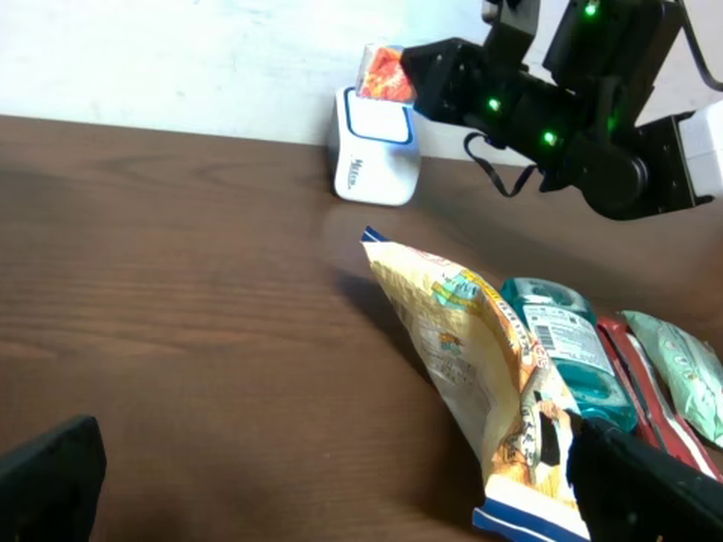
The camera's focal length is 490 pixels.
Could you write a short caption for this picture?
A black robot arm holds a small package over a white device while groceries lie on a wooden table.
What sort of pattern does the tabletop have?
It has a dark brown wood grain with streaks running across it.
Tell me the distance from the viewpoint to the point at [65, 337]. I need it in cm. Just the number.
29.0
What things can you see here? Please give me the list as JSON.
["black robot arm with green lights", "small packet with orange-red contents", "white boxy device", "cream and orange snack bag", "bottle of teal liquid", "red packet", "pale green packet", "brown wooden table", "black gripper fingers"]
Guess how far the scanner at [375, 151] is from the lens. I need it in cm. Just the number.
49.6
